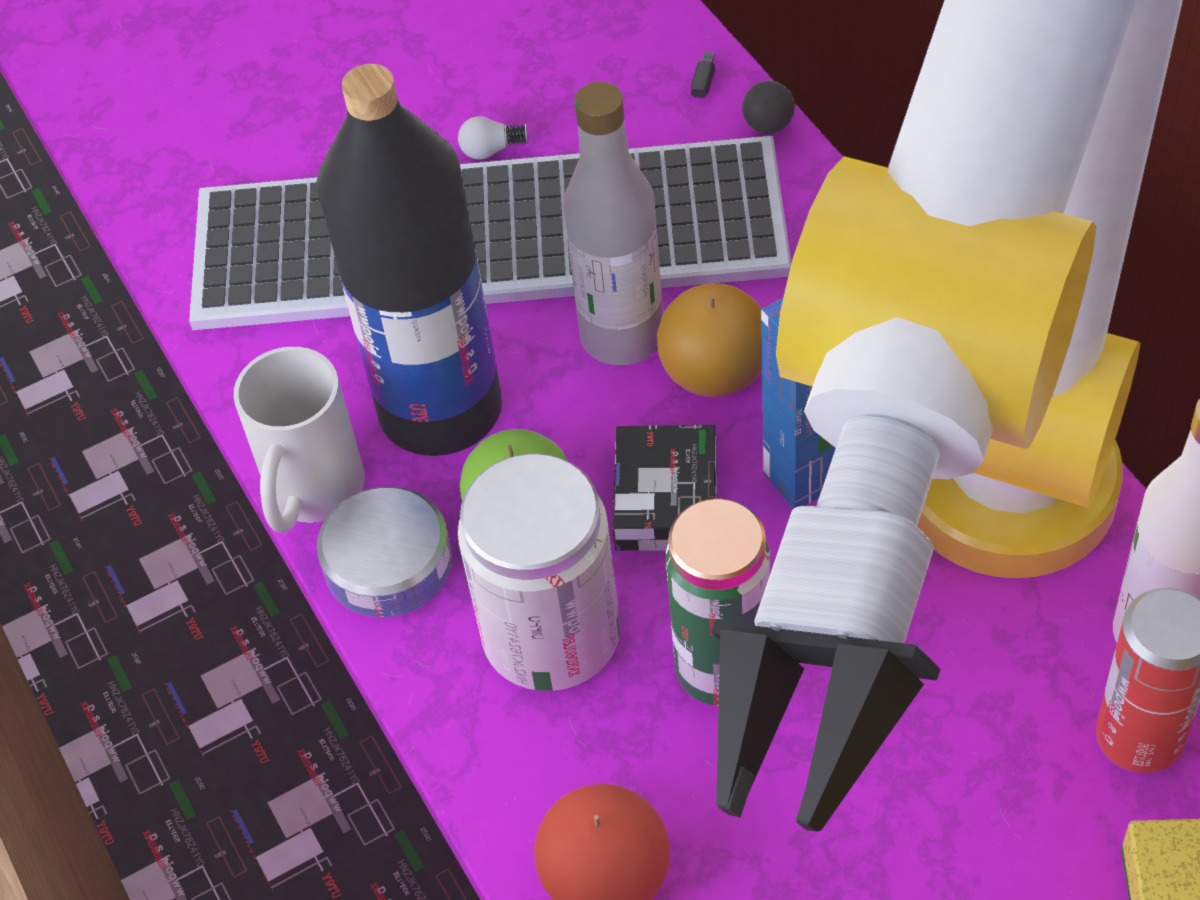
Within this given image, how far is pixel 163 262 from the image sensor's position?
1553mm

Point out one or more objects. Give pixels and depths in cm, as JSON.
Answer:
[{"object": "can", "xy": [1152, 682], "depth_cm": 116.7}, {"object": "jar", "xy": [540, 571], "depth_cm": 120.6}]

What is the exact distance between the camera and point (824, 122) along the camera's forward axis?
7.516 ft

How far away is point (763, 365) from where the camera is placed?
1.304m

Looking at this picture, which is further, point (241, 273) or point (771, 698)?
point (241, 273)

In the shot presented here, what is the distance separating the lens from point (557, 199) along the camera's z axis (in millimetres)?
1539

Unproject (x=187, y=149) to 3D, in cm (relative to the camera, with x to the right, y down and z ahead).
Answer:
(-32.0, -23.3, 162.0)

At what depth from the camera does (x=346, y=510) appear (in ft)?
4.488

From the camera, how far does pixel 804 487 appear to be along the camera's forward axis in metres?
1.367

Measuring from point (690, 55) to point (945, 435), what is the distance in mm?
790

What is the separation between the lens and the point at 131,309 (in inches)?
96.60

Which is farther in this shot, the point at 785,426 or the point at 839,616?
the point at 785,426

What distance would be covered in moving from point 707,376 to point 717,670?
9.01 inches

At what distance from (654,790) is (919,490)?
423 mm

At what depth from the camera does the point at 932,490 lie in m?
1.344

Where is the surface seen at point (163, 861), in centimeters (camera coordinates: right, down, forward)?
(-42.6, 40.1, 203.8)

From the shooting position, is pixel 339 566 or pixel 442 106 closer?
pixel 339 566

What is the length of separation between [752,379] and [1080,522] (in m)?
0.241
